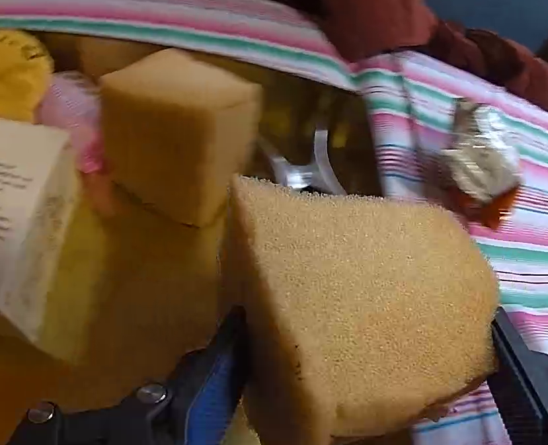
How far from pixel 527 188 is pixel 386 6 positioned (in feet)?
0.746

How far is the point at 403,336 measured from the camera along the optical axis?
9.4 centimetres

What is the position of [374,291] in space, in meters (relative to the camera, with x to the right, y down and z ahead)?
(0.026, 0.018, 0.102)

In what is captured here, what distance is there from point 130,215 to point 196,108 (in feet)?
0.282

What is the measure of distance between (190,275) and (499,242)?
0.765 feet

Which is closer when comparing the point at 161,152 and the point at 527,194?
the point at 161,152

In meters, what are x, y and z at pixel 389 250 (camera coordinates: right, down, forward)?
(0.033, 0.008, 0.112)

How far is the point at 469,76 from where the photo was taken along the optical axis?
1.394 feet

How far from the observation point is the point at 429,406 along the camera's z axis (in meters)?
0.084

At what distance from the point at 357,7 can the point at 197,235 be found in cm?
26.2

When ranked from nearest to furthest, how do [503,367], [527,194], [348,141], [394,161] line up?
[503,367], [348,141], [394,161], [527,194]

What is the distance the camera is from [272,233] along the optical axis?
0.368 ft

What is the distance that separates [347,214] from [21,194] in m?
0.142

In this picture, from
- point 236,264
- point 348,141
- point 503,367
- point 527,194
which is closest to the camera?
point 503,367

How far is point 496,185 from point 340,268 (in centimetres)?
20.4

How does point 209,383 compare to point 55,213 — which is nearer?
point 209,383

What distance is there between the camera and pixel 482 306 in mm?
100

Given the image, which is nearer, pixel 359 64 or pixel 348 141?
pixel 348 141

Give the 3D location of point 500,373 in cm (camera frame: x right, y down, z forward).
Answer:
(5.5, 4.0, 8.6)

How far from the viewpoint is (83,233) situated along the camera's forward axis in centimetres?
20.8

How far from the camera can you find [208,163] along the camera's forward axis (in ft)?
0.603

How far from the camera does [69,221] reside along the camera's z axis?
206 millimetres

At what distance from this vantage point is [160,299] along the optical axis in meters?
0.203
